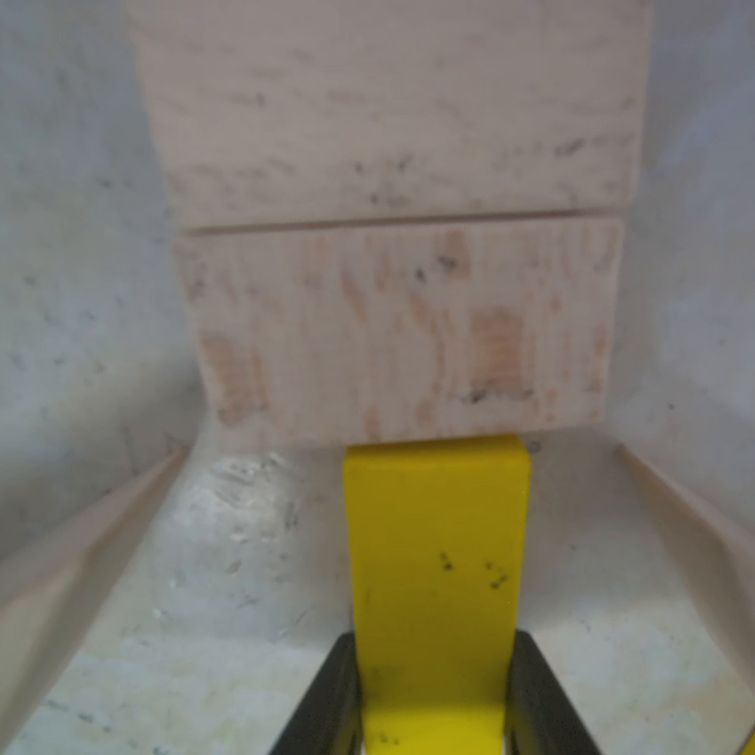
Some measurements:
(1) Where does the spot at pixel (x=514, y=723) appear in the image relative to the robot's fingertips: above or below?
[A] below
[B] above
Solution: A
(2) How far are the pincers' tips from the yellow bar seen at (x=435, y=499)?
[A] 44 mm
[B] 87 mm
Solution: A
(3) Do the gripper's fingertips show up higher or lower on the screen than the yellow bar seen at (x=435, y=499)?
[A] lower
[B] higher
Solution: A
